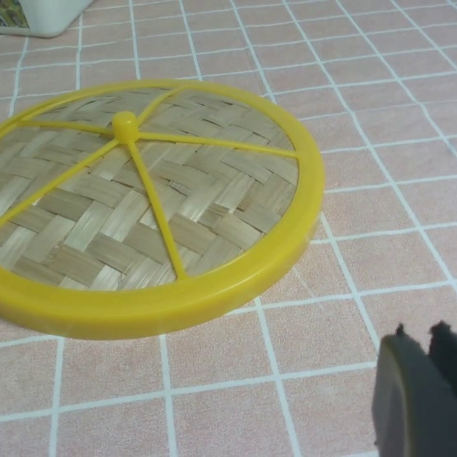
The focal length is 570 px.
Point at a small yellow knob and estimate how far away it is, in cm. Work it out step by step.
Pixel: (125, 122)
Opposite edges: (123, 111), (128, 143)
Apparent span = sqrt((128 - 123)**2 + (143 - 111)**2) = 32 px
True span ~ 1.9 cm
Distance from the camera = focal length * true span / apparent span = 570 * 1.9 / 32 = 33.8 cm
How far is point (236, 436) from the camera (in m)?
0.23
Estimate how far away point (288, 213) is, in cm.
29.8
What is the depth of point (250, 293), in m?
0.28
